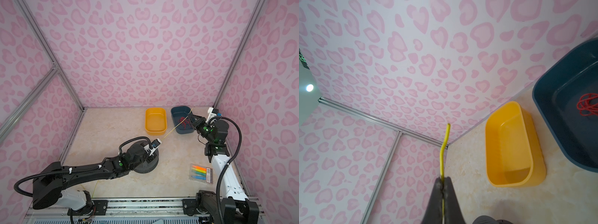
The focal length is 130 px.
Depth of point (498, 78) from the viewer in inches? Roughly is fine.
20 inches

Which is at a greater distance from the camera, point (396, 181) or point (503, 214)?
point (396, 181)

Work out whether point (544, 182) or point (459, 85) is the more distant one.
point (459, 85)

How far is point (465, 204) from me, looking through this camera in inches? Roughly is fine.
22 inches

How far is point (396, 181) from point (503, 214) in inches? Roughly is fine.
26 inches

From the camera, how far is point (405, 203) in inches? Roughly is fine.
31 inches

